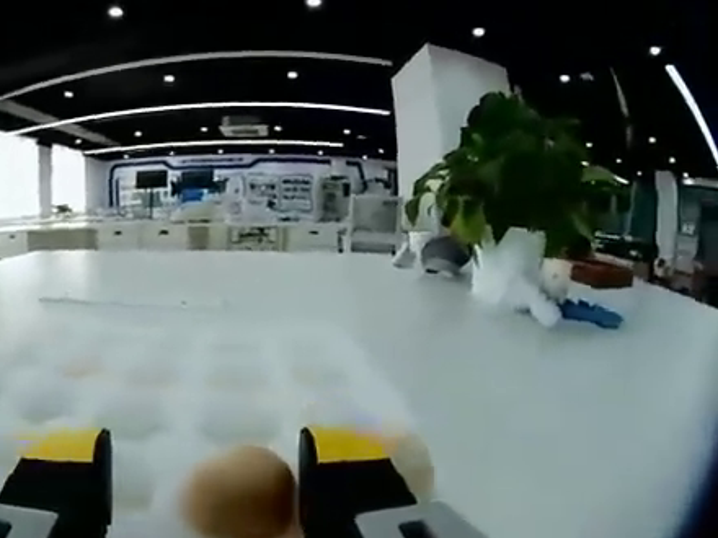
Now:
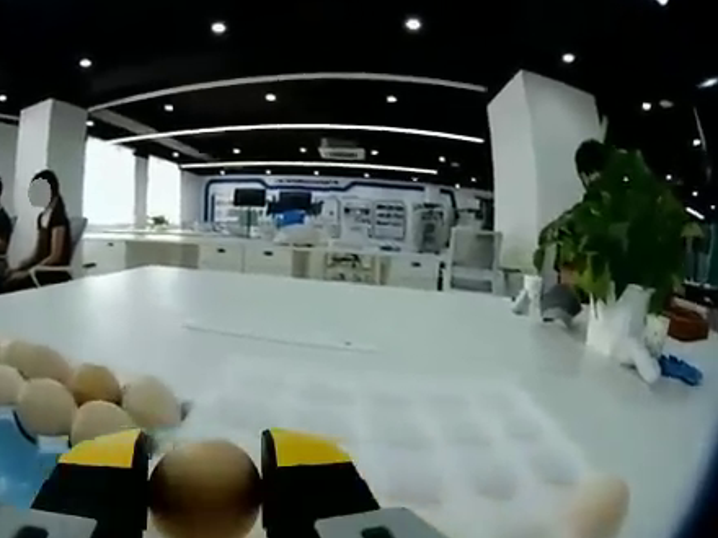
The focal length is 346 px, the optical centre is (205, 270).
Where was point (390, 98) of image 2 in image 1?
[291, 74]
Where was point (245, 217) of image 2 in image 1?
[148, 199]
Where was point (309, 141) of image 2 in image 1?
[210, 120]
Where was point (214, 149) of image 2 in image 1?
[117, 133]
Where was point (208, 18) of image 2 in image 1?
[104, 4]
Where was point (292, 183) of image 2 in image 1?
[196, 163]
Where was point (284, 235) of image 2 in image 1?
[180, 213]
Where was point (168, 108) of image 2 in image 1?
[69, 95]
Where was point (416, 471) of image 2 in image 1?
[144, 408]
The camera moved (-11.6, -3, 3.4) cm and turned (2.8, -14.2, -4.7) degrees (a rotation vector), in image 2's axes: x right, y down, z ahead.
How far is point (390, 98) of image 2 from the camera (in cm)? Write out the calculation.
In image 1: (291, 74)
Lens distortion: too large to triangulate
Estimated depth ≈ 375.0 cm
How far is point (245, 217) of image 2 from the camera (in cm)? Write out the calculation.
In image 1: (148, 199)
Lens distortion: small
Corrected for the turn = (148, 199) rotated by (-2.8, 14.2, 4.7) degrees = (240, 216)
Disparity in x = 240 - 245 = -5 px, too small to triangulate
Estimated depth ≈ 599.7 cm
